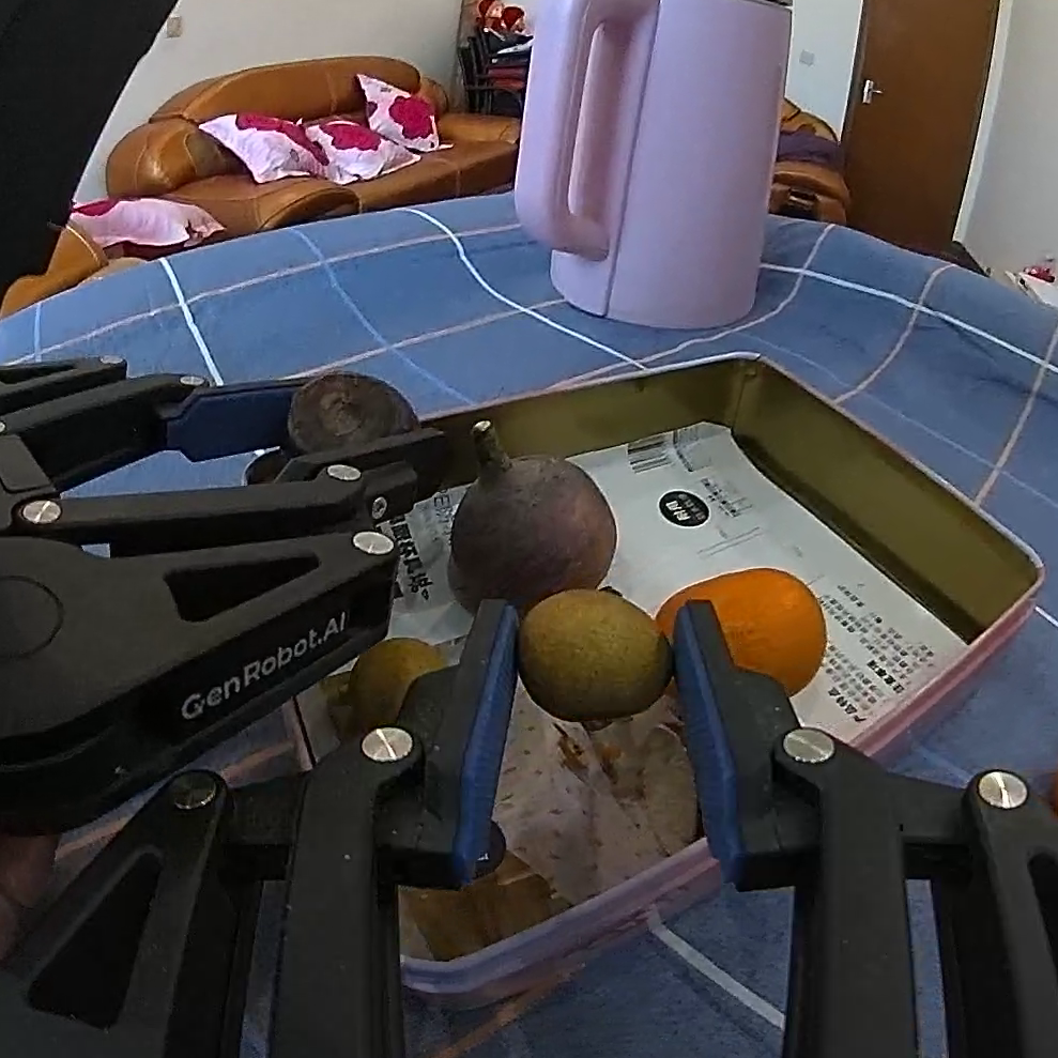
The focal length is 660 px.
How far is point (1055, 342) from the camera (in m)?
0.317
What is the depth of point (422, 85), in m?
3.165
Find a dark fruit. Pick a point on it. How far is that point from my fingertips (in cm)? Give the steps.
Where the fingertips would meet: at (594, 629), depth: about 12.9 cm
Dark fruit: at (531, 531), depth: about 17.2 cm
Ahead = object depth - fingertip depth = 17.2 - 12.9 = 4.3 cm
Right of the fingertips: about -1.6 cm
Down from the fingertips: about -1.5 cm
Distance = sqrt(ahead^2 + right^2 + down^2) = sqrt(4.3^2 + (-1.6)^2 + (-1.5)^2) = 4.8 cm
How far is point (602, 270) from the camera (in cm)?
37.7
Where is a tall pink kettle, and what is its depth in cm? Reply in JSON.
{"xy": [656, 72], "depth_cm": 30.7}
